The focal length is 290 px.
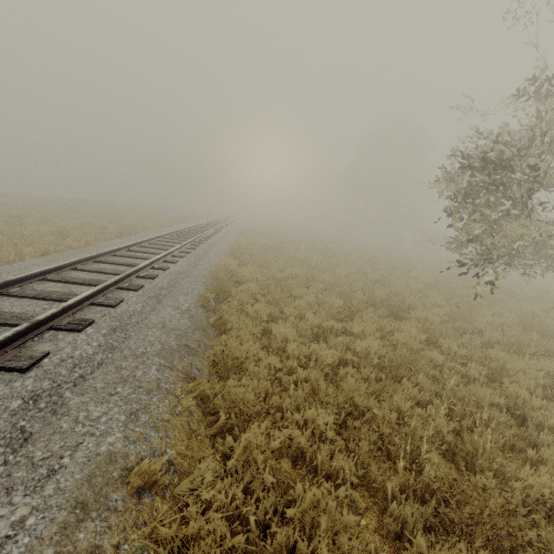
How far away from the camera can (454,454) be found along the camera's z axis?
12.6 ft

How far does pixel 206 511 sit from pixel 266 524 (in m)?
0.57

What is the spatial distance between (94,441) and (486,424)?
5.07 m

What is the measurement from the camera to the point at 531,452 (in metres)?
3.96

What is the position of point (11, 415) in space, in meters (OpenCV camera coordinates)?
(-2.47, 1.29, 2.67)

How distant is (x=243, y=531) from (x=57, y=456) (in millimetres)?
1737

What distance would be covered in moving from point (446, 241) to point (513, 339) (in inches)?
316

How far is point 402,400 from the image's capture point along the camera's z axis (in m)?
4.27

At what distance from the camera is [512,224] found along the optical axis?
6.87 metres

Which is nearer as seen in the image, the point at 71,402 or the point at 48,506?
the point at 48,506

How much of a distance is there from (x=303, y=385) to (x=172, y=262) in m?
6.43

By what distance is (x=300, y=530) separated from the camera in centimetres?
273

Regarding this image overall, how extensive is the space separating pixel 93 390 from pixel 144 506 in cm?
154

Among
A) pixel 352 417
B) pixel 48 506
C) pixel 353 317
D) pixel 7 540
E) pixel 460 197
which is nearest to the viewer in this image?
pixel 7 540

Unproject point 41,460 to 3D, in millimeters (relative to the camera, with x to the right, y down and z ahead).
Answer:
(-1983, 1543, 2424)

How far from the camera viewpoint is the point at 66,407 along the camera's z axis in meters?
3.04

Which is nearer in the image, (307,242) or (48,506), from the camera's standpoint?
(48,506)

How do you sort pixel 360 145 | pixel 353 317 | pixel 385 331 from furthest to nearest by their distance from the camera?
pixel 360 145, pixel 353 317, pixel 385 331

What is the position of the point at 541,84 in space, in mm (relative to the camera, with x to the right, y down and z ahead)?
(6957, -5066, 7802)

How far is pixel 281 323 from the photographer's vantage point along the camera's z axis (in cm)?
672

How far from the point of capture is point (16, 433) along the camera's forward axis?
258 centimetres

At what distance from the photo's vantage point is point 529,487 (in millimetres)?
3179

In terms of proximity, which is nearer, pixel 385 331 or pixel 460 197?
pixel 385 331
